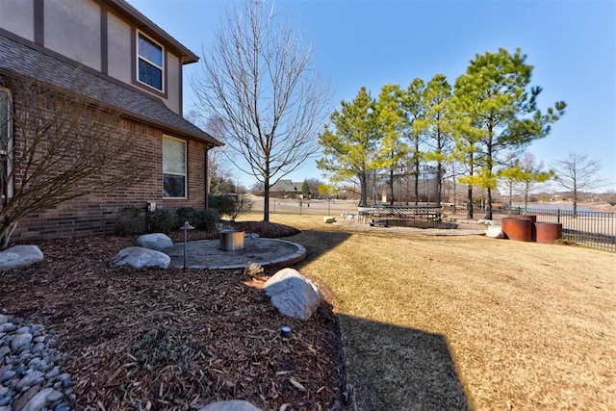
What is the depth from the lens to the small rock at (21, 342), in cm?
184.7
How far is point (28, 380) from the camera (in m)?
1.568
